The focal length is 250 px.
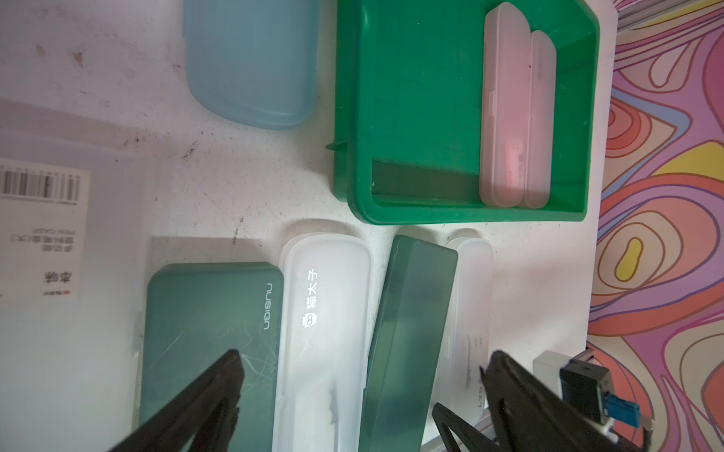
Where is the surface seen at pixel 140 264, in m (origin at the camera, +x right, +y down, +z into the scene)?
(-0.109, 0.019, 0.124)

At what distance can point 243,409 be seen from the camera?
15.5cm

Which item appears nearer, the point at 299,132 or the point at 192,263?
the point at 192,263

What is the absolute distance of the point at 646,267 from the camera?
541 mm

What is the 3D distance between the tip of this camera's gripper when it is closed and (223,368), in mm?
48

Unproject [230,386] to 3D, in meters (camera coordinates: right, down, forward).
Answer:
(-0.047, 0.054, 0.089)

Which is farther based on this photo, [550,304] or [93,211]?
[550,304]

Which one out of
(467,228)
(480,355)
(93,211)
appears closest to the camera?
(93,211)

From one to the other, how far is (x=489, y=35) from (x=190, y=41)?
0.979ft

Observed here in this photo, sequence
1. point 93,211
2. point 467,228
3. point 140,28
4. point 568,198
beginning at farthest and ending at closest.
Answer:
point 568,198, point 467,228, point 140,28, point 93,211

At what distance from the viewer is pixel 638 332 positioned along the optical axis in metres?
0.543

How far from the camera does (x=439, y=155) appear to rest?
263 millimetres

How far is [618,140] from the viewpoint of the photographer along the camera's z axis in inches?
23.33

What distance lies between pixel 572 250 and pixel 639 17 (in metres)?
0.532

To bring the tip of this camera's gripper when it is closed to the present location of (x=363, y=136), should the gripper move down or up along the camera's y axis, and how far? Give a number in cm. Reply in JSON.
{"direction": "up", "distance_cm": 9.7}

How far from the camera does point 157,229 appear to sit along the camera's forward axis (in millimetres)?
144

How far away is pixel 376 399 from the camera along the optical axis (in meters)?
0.218

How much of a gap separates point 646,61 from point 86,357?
0.964 meters

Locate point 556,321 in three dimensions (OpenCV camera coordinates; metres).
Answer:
(0.358, 0.172, 0.466)

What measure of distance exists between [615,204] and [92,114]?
2.828 feet

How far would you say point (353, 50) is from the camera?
14.2cm

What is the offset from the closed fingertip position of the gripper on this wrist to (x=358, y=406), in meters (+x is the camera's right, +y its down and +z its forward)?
(-0.004, 0.097, 0.121)

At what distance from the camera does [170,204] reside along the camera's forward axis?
147 mm

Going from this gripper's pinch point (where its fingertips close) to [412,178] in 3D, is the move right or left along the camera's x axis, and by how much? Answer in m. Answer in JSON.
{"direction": "right", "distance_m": 0.048}

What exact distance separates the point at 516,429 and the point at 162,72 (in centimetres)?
22.0

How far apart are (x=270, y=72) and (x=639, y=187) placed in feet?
2.563

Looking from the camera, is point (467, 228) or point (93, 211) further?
point (467, 228)
